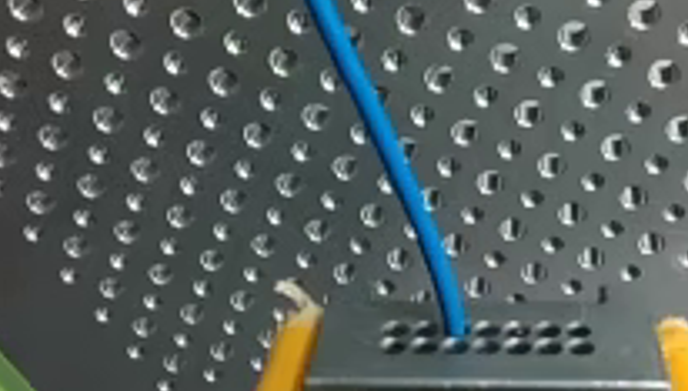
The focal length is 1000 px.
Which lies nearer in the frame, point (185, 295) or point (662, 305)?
point (662, 305)

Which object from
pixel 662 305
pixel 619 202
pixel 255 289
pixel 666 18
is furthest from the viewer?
pixel 255 289

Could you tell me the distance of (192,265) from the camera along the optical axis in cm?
34.8

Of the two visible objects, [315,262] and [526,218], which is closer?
[526,218]

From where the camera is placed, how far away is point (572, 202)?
311 mm

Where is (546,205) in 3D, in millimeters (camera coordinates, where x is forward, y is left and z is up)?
(310, -63, -3)

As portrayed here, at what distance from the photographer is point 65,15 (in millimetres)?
294

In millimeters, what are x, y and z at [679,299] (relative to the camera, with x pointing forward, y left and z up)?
(326, -112, -35)

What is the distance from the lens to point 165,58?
0.30 meters

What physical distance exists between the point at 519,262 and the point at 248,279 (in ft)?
0.30

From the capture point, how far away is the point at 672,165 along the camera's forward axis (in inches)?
11.54

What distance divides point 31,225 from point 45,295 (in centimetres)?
3.2

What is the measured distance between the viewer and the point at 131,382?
15.43 inches

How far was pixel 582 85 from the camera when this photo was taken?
0.28 m

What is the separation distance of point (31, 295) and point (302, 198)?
0.11 metres

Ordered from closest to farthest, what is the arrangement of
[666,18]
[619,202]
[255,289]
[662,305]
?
[666,18] < [619,202] < [662,305] < [255,289]

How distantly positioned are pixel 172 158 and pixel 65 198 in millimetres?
42

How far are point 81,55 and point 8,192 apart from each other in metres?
0.06

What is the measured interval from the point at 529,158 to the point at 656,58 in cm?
4.9

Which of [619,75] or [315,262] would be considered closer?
[619,75]

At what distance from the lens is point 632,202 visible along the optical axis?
30.6cm

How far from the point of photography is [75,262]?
0.35 metres

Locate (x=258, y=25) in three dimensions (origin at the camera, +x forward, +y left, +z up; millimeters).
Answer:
(286, 23, 47)
